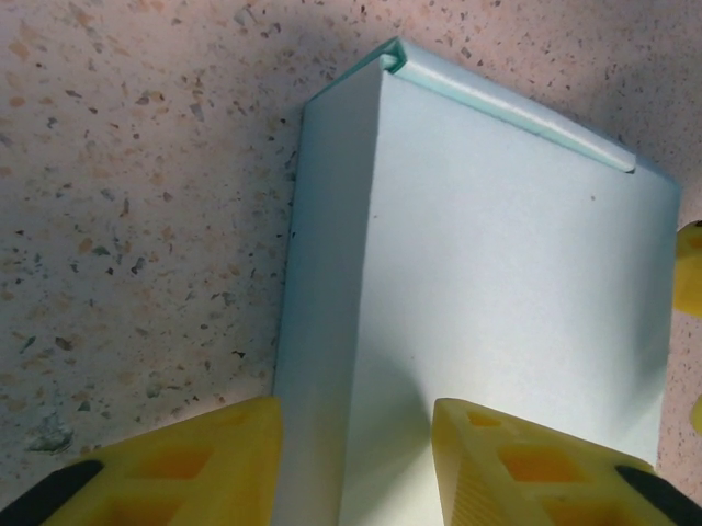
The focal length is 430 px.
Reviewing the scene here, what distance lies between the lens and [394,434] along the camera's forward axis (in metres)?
0.09

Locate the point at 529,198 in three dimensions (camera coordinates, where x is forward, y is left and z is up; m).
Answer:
(0.113, -0.047, 0.017)

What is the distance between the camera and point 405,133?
0.09m

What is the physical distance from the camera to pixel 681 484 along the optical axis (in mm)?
269

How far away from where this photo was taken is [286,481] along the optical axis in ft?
0.34

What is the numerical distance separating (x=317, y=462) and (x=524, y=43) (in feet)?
0.56

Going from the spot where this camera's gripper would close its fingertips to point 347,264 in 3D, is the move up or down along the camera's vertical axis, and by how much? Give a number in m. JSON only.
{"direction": "up", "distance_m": 0.034}

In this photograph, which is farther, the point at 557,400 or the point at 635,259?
the point at 635,259

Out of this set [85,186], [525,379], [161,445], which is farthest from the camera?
[525,379]

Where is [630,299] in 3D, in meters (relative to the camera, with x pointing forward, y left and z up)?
(0.141, -0.093, -0.012)

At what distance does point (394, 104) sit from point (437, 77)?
0.01 m

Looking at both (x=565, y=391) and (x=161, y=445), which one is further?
(x=565, y=391)

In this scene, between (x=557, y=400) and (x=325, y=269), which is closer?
(x=325, y=269)

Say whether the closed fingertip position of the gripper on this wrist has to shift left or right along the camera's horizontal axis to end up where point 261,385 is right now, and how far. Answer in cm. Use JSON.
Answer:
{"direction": "left", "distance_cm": 2.6}

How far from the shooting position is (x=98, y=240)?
94 millimetres

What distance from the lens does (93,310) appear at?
0.09 meters

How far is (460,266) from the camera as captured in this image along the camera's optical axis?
10.0 centimetres

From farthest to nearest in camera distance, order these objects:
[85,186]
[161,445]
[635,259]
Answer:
[635,259] > [85,186] > [161,445]

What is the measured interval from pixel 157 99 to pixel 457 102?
0.07 metres

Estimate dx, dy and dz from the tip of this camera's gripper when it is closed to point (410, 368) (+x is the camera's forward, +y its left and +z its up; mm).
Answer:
(1, -12, 11)

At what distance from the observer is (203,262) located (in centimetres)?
10.7

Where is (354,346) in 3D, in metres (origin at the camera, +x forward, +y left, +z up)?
(0.087, -0.001, -0.017)

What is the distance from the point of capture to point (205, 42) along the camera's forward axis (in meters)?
0.10

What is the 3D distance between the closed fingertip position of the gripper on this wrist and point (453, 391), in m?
0.02

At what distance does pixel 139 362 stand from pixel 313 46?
0.314 feet

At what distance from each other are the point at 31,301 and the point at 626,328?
6.60 inches

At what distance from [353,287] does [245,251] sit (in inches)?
1.48
